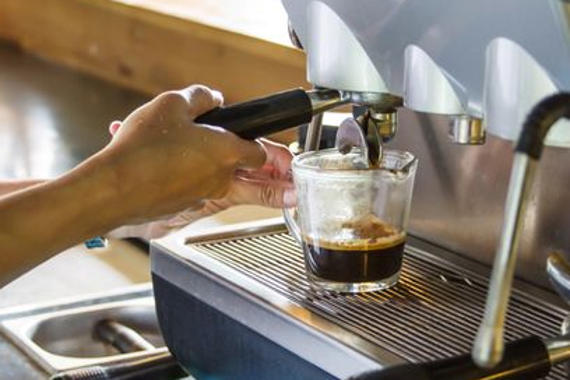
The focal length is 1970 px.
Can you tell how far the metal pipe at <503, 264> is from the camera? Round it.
109 centimetres

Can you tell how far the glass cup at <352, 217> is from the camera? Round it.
128 centimetres

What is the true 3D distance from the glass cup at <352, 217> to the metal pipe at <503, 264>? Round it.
21 centimetres

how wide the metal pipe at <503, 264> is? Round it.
1 centimetre

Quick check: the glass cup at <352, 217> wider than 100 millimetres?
Nope

